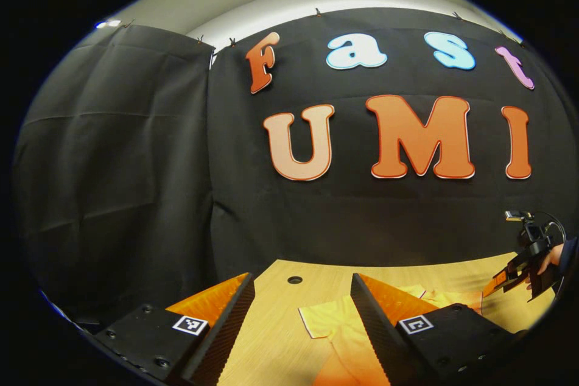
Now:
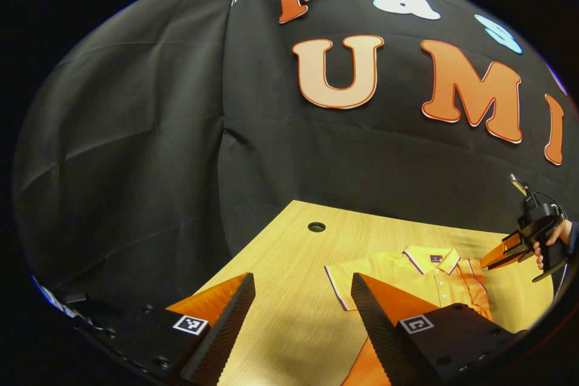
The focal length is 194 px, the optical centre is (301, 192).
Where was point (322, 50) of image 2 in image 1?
[286, 124]
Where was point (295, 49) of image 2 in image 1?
[265, 123]
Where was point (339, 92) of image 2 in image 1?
[303, 166]
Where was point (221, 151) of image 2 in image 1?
[212, 221]
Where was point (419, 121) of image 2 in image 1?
[371, 182]
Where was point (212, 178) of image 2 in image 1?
[207, 242]
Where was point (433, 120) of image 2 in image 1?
[382, 180]
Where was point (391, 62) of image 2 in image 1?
[342, 128]
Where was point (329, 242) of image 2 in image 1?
[305, 290]
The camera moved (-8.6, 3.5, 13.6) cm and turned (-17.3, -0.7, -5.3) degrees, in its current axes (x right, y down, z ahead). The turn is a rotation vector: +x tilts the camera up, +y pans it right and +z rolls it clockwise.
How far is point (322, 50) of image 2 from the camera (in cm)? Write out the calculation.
Match in image 1: (286, 124)
Lens distortion: too large to triangulate
Depth by eye ≈ 48.7 cm
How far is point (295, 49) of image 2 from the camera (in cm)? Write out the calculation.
Match in image 1: (265, 123)
Lens distortion: too large to triangulate
Depth by eye ≈ 51.9 cm
